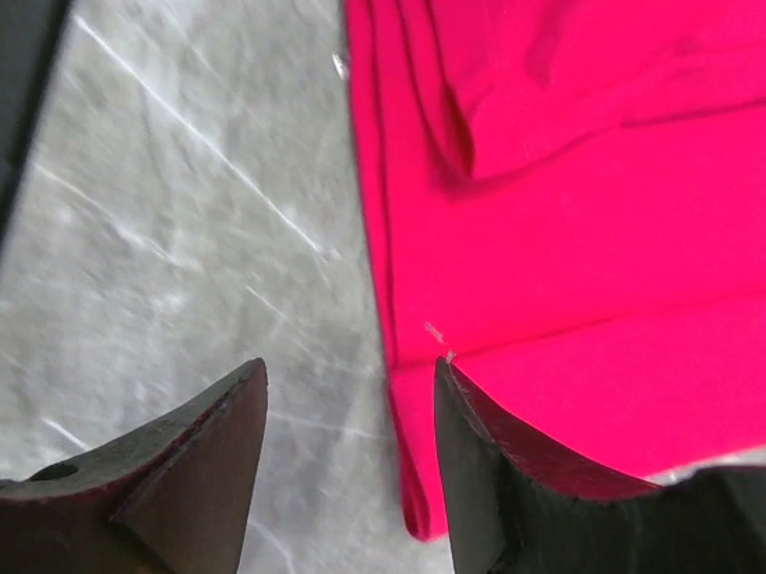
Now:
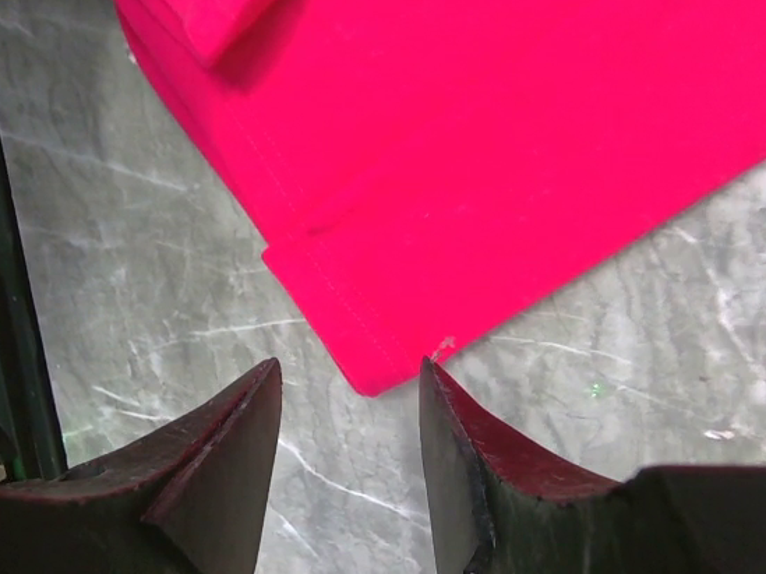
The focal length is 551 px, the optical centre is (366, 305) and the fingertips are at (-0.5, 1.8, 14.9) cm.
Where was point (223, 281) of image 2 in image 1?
[308, 366]
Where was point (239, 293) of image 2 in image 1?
[318, 386]
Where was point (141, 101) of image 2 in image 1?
[323, 124]
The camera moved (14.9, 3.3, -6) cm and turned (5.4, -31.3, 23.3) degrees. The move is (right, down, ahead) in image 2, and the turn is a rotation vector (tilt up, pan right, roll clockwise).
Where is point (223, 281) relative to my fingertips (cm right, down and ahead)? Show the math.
In image 1: (308, 366)
Lens distortion: small
Without the rotation = (308, 366) rotated by (-5.4, 31.3, -23.3) degrees = (666, 382)
Shift in x = 666 - 223 = 443 px
Pixels from centre = 666 - 366 = 300 px
Depth = (focal length * move right - pixels from centre * move ahead) / shift = (551 * 14.9 - 300 * (-6)) / 443 = (8209.9 - (-1800)) / 443 = 10009.9 / 443 = 22.6 cm
Right of the camera = (x - centre x) * depth / focal length = (223 - 366) * 22.6 / 551 = -5.9 cm
Down from the camera = (y - centre y) * depth / focal length = (281 - 305) * 22.6 / 551 = -1.0 cm
Offset = (right, down, depth) - fingertips = (-5.9, -1.0, 22.6) - (-0.5, 1.8, 14.9) = (-5.4, -2.8, 7.7) cm
Between the fingers? no
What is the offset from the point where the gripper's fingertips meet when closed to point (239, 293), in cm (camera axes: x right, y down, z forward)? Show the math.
In image 1: (318, 386)
Lens distortion: small
Without the rotation = (318, 386) rotated by (-5.4, 31.3, -23.3) degrees = (688, 400)
Shift in x = 688 - 239 = 449 px
Pixels from centre = 688 - 366 = 322 px
Depth = (focal length * move right - pixels from centre * move ahead) / shift = (551 * 14.9 - 322 * (-6)) / 449 = (8209.9 - (-1932)) / 449 = 10141.9 / 449 = 22.6 cm
Right of the camera = (x - centre x) * depth / focal length = (239 - 366) * 22.6 / 551 = -5.2 cm
Down from the camera = (y - centre y) * depth / focal length = (293 - 305) * 22.6 / 551 = -0.5 cm
Offset = (right, down, depth) - fingertips = (-5.2, -0.5, 22.6) - (-0.5, 1.8, 14.9) = (-4.7, -2.3, 7.7) cm
Between the fingers? no
